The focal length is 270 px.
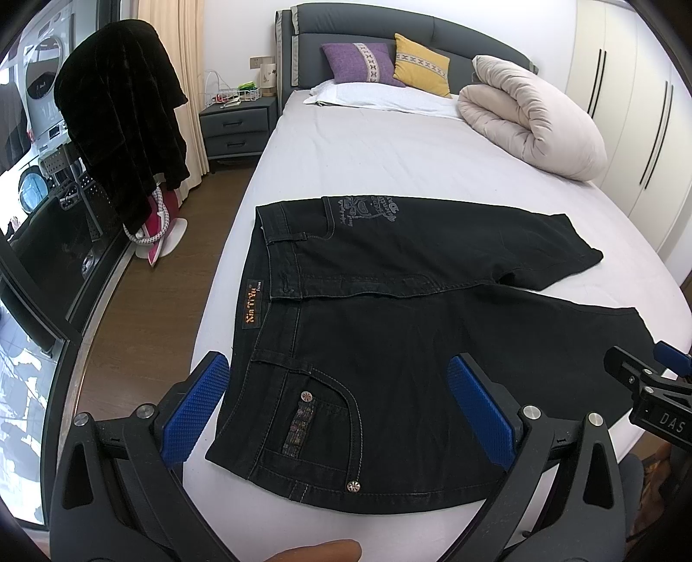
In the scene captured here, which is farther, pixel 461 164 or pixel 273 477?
pixel 461 164

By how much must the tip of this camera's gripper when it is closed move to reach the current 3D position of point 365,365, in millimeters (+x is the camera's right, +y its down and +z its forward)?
(21, 46, 119)

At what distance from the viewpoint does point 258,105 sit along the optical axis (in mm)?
1473

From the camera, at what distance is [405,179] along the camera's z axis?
1.849 feet

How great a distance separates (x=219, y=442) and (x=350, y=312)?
19.2 centimetres

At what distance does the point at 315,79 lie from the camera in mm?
1501

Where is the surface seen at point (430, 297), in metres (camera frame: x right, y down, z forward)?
(0.104, 0.019, 0.313)

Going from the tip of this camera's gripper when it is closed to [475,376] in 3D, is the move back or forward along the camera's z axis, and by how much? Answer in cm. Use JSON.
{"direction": "back", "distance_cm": 4.3}

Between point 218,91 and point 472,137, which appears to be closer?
point 472,137

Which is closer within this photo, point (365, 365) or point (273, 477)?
point (273, 477)

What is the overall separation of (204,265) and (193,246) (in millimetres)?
198

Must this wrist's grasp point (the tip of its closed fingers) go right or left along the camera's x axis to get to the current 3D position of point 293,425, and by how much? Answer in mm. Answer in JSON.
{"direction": "left", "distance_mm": 44}

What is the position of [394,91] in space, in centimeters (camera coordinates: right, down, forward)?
(29.8, -112.3, 128.9)

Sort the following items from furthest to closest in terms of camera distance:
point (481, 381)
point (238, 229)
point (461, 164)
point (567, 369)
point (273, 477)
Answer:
point (461, 164) → point (238, 229) → point (567, 369) → point (273, 477) → point (481, 381)

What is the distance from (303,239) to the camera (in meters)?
0.369

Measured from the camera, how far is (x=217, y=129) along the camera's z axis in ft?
5.089

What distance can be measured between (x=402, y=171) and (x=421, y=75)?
139.2 centimetres

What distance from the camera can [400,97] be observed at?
4.166 feet

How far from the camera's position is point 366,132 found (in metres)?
0.826

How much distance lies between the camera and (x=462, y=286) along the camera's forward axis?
0.322 m

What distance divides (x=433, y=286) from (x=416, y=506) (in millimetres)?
248

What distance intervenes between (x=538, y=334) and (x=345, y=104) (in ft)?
4.464

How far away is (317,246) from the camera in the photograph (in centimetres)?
35.9

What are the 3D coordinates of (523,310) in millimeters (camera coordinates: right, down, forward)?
(246, 41, 309)

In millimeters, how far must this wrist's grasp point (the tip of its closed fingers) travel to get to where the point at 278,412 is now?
135

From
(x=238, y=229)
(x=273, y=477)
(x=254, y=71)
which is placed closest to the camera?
(x=273, y=477)

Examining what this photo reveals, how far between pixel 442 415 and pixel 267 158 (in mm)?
655
